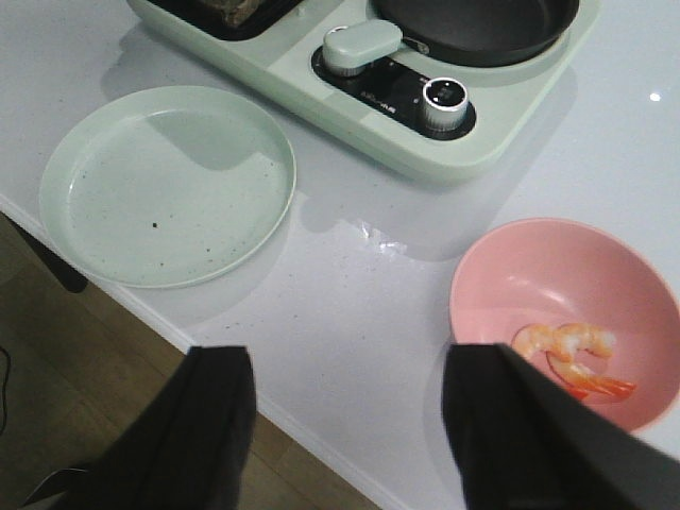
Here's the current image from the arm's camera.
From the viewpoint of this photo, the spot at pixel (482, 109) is 37.8 cm away.
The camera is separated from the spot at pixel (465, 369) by 10.0 cm.
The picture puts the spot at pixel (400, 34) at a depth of 36.7 cm.
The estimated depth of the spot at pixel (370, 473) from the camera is 31.0 cm.
